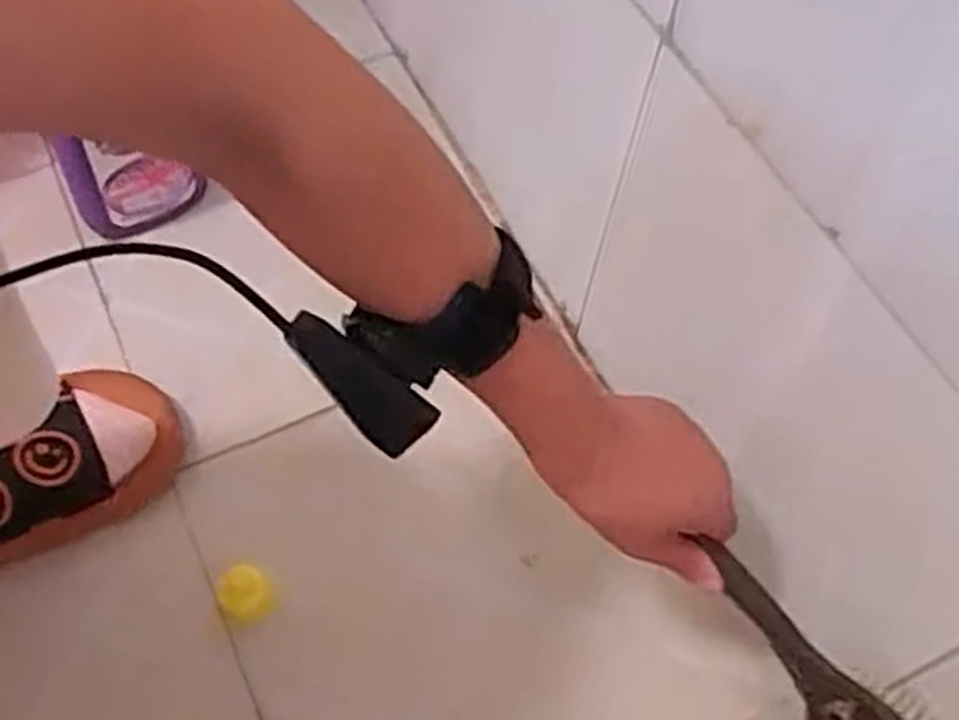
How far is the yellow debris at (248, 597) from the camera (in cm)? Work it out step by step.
Edges: (244, 562), (244, 624)
Physical size: about 3.7 cm
Apparent size = 624 - 562 = 62 px
Focal length: about 1000 px
Distance from the camera = focal length * physical size / apparent size = 1000 * 3.7 / 62 = 59.7 cm
